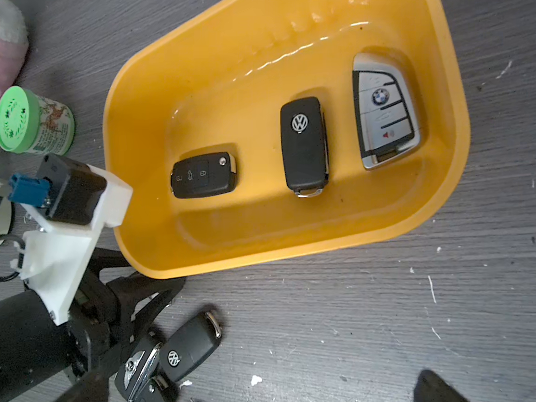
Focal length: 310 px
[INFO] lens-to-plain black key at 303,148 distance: 9.0 inches
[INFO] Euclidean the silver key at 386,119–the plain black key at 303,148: 2.3 inches
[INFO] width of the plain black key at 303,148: 1.4 inches
